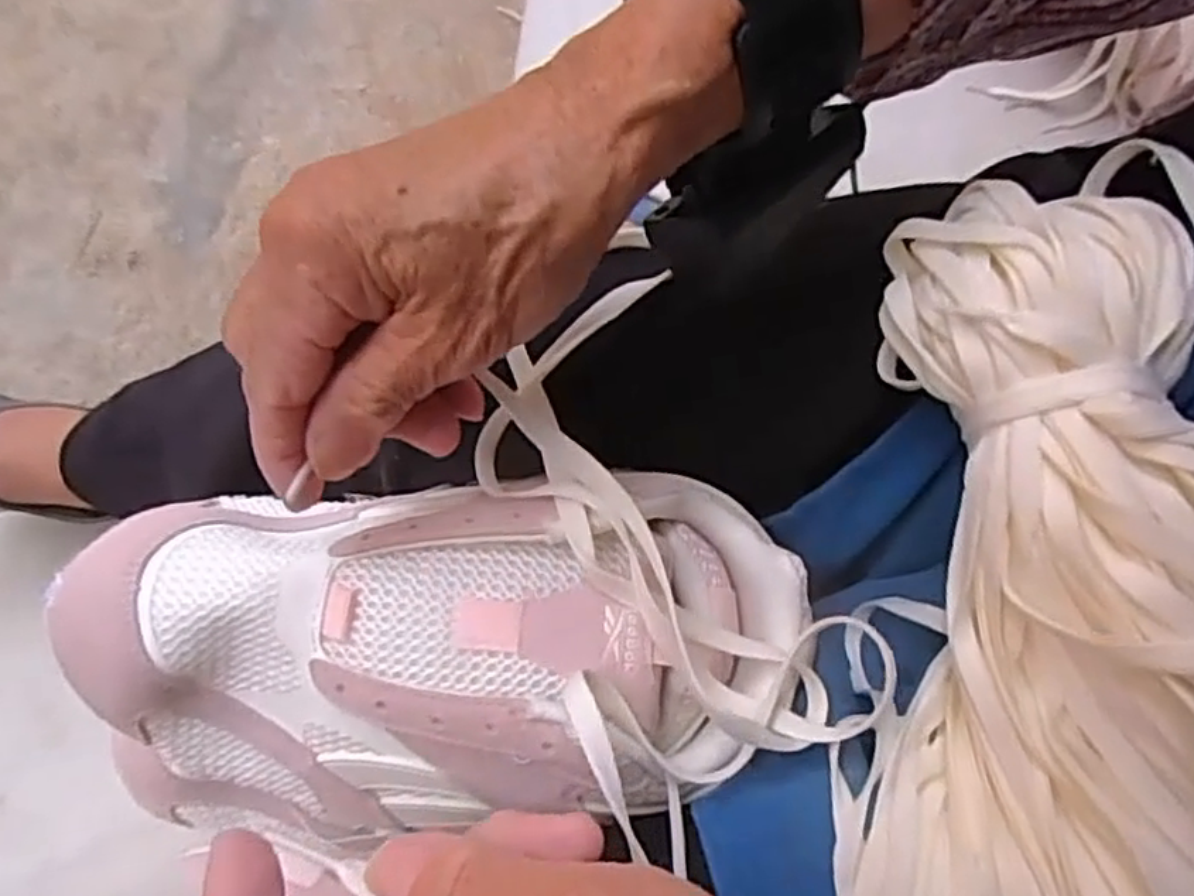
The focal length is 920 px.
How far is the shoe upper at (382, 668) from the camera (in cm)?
30.1
